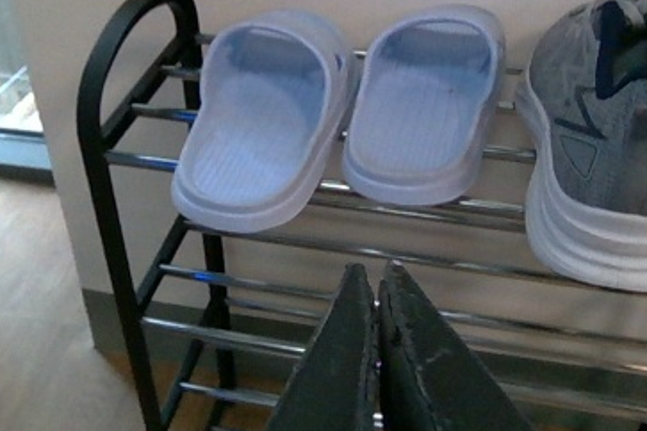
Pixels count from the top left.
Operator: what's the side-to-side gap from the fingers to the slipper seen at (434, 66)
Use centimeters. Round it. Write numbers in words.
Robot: right: seven centimetres
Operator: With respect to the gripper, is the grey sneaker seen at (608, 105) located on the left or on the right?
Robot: right
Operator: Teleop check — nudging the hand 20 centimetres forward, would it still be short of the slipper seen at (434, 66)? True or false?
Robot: true
